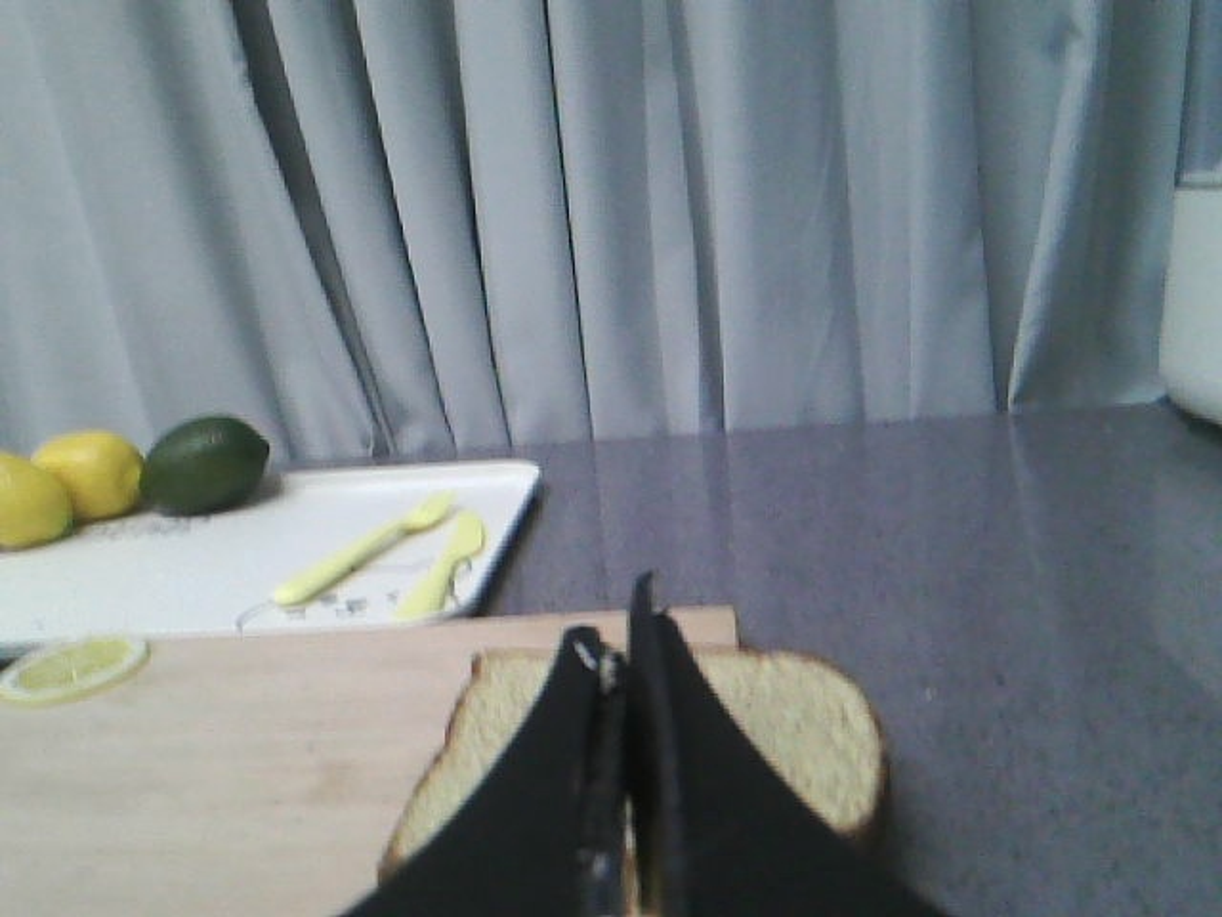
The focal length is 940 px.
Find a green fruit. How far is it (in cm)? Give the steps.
Pixel: (205, 467)
Edges: (205, 417), (205, 512)
Size in pixels = 512 - 417 = 95 px
True size ≈ 6.8 cm
Distance from the camera = focal length × true size / size in pixels = 940 × 6.8 / 95 = 67.3 cm
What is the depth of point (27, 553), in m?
0.633
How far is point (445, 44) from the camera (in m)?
0.748
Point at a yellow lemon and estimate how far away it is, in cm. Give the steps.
Pixel: (100, 467)
Edges: (68, 434), (128, 511)
Size in pixels = √((128 - 68)² + (511 - 434)²) = 98 px
True size ≈ 6.7 cm
Distance from the camera = focal length × true size / size in pixels = 940 × 6.7 / 98 = 64.3 cm
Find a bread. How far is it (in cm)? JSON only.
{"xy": [812, 725], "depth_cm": 29.4}
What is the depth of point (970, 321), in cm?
73.5
